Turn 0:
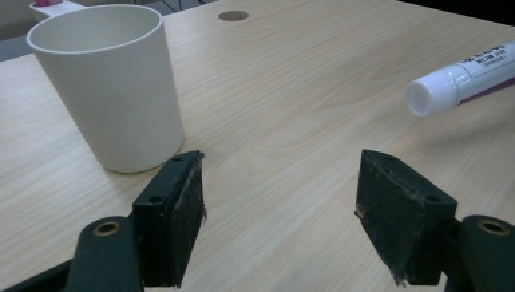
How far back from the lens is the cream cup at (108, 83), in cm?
From the look of it, the cream cup at (108, 83) is 16.2 centimetres from the camera.
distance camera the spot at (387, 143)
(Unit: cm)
The spot at (387, 143) sits 23.7 centimetres from the camera.
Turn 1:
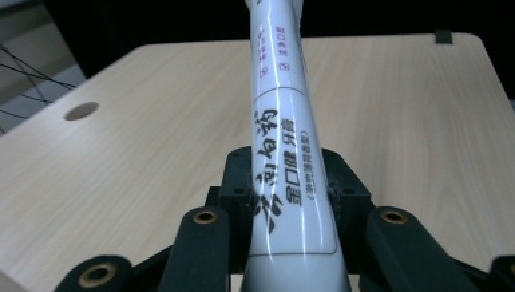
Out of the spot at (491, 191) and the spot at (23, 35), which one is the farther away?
Seen from the camera, of the spot at (491, 191) and the spot at (23, 35) the further one is the spot at (23, 35).
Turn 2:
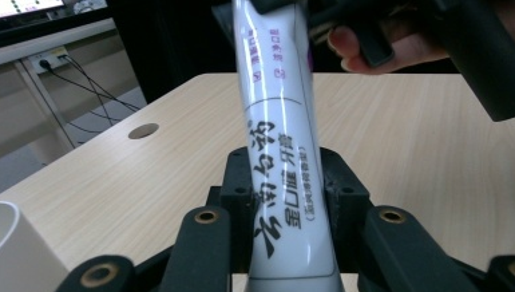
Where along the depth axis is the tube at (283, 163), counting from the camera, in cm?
The distance from the camera to the tube at (283, 163) is 8.2 centimetres.
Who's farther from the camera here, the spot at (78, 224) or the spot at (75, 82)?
In this photo, of the spot at (78, 224) and the spot at (75, 82), the more distant one is the spot at (75, 82).
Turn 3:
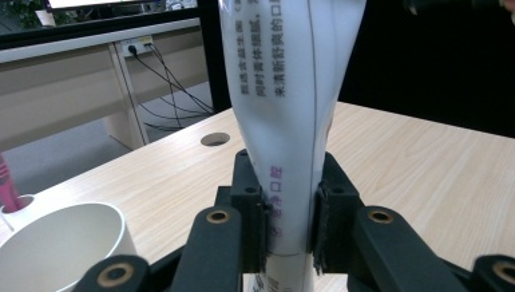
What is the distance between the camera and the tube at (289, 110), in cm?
From the look of it, the tube at (289, 110) is 7.1 centimetres from the camera.
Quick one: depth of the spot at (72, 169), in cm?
In camera coordinates, the spot at (72, 169) has a depth of 169.7 centimetres.
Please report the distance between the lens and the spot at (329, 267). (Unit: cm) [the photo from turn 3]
The scene depth at the spot at (329, 267) is 8.0 centimetres.
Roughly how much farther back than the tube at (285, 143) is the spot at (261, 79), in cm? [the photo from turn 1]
Along the optical axis, the spot at (261, 79) is offset behind the tube at (285, 143) by 2.1 centimetres.
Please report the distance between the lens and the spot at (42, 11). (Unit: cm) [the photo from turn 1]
The estimated depth of the spot at (42, 11) from the camera is 142.1 centimetres.
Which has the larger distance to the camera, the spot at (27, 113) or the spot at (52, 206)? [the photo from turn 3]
Between the spot at (52, 206) and the spot at (27, 113), the one that lies farther from the camera is the spot at (27, 113).
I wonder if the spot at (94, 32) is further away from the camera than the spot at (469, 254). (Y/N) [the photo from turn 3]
Y
